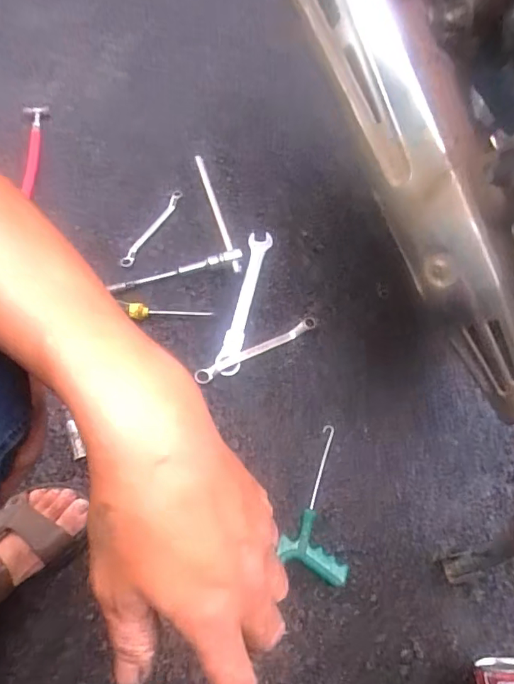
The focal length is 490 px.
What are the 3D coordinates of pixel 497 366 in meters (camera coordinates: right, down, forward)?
(0.187, 0.019, 0.385)

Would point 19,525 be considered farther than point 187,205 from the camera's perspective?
No

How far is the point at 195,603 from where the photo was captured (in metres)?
0.206

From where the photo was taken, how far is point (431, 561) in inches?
23.02

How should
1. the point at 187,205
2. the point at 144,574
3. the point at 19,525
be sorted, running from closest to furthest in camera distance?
the point at 144,574
the point at 19,525
the point at 187,205

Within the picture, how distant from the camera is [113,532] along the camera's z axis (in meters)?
0.197

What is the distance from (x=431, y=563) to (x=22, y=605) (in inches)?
18.90

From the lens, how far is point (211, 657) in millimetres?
213

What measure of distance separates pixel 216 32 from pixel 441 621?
33.51 inches

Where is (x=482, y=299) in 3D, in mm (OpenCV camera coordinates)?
(170, -32, 374)

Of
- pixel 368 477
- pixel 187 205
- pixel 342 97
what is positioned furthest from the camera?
pixel 187 205

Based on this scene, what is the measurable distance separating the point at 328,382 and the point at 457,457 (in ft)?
0.631

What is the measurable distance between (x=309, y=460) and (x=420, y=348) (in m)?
0.219

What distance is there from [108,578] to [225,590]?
5.0 cm

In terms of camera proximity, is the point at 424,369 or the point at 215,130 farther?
the point at 215,130

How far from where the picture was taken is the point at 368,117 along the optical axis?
0.800m

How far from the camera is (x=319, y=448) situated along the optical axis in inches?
25.38

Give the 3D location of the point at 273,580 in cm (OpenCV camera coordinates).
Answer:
(0.9, 12.1, 24.8)

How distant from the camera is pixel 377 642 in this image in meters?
0.559

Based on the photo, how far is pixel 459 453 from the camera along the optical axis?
2.092 feet

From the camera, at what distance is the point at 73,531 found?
579 mm

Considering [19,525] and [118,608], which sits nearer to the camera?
[118,608]

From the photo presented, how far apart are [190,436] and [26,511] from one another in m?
0.464
